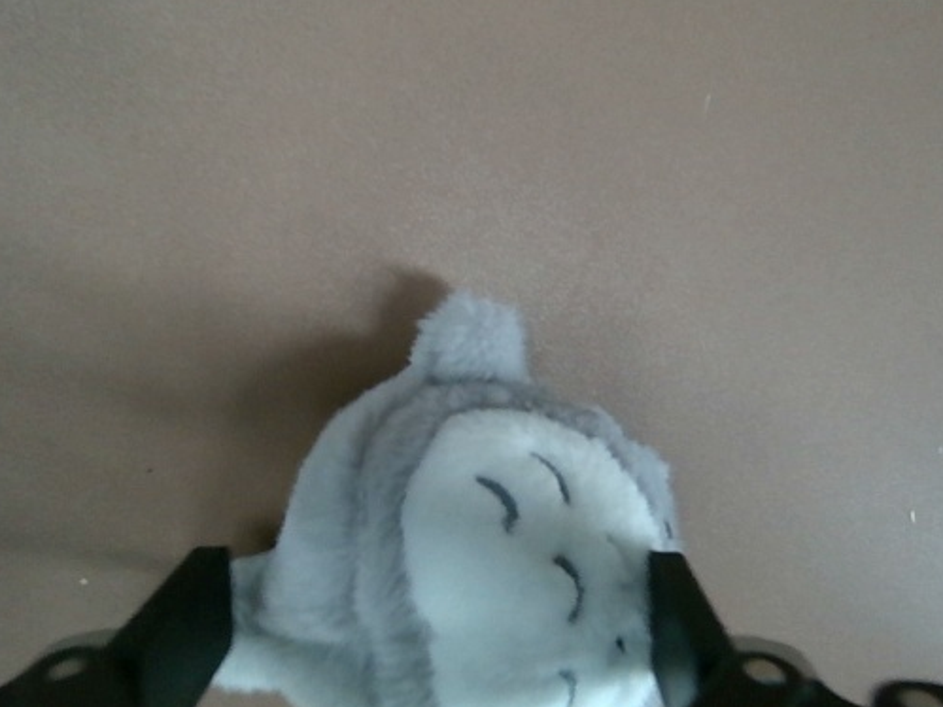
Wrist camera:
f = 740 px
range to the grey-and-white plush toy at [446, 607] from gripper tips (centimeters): 3.2
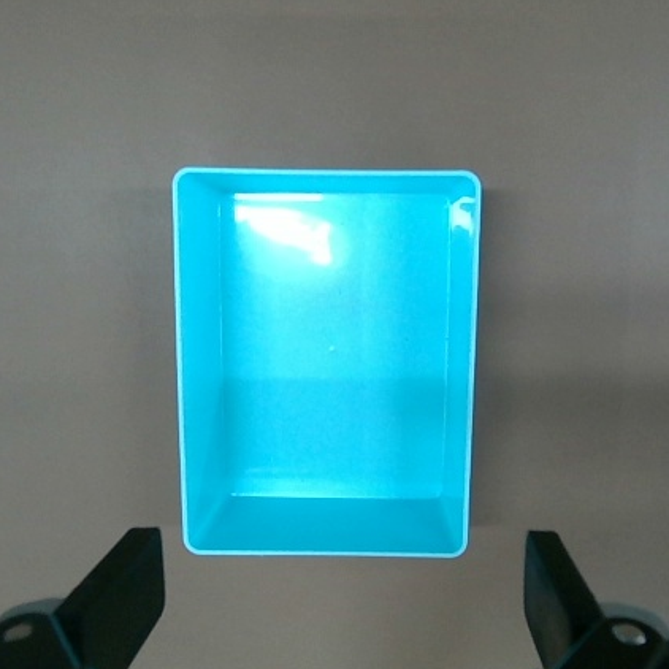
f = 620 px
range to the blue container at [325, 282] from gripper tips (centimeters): 44.2
